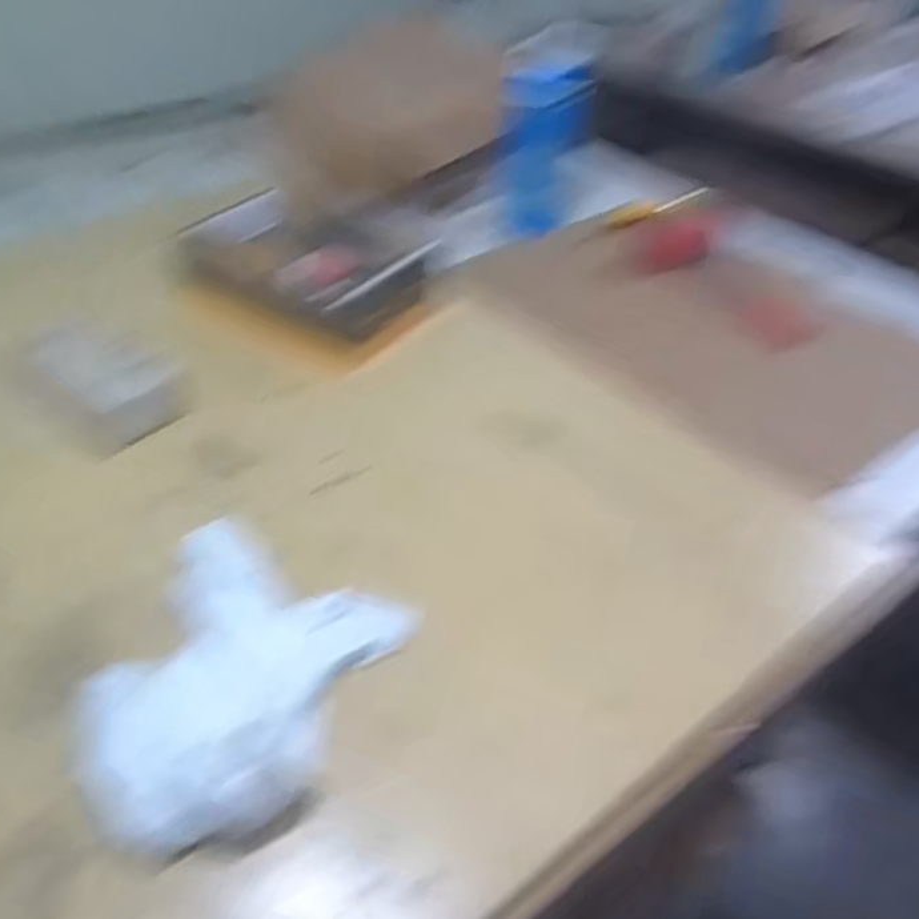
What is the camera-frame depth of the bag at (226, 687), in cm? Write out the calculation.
Edges: (340, 590), (160, 858)
Real span across the line of sight ~ 25.8 cm
Span in pixels = sqrt((340 - 160)**2 + (858 - 590)**2) = 323 px
Focal length ~ 800 px
Distance = focal length * real span / span in pixels = 800 * 25.8 / 323 = 63.9 cm
